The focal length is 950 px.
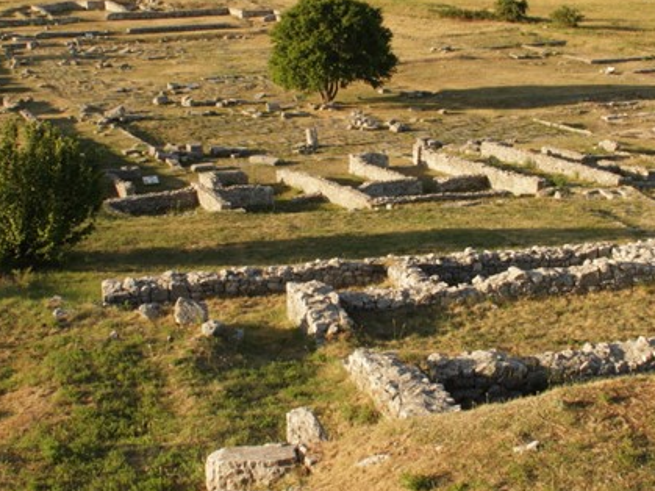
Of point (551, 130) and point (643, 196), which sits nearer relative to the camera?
point (643, 196)

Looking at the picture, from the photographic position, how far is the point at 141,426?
10455mm

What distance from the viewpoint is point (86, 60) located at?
5144 cm

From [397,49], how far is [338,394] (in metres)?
43.7

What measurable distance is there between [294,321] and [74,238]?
22.3 feet

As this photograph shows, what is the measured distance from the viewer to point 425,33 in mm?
57478

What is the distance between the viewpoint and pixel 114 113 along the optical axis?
119 feet

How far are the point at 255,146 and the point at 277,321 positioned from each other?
1894cm

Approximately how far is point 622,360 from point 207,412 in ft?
15.6

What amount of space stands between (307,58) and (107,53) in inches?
783

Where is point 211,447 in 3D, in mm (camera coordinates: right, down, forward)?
(-1170, 2053, 9941)

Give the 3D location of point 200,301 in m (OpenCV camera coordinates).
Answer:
(-1.83, 0.80, 14.07)

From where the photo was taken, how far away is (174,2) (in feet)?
232

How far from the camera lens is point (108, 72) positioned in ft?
157

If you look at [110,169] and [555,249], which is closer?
[555,249]

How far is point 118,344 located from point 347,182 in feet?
47.7

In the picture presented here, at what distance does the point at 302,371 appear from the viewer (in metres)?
11.6

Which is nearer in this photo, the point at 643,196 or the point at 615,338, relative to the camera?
the point at 615,338

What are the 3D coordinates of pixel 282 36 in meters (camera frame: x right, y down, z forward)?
(-1.85, -8.51, 38.63)

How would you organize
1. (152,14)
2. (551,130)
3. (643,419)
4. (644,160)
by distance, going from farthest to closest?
(152,14)
(551,130)
(644,160)
(643,419)

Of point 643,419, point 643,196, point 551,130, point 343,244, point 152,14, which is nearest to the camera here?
point 643,419

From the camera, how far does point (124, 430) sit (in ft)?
33.9

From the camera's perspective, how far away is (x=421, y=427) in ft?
29.4
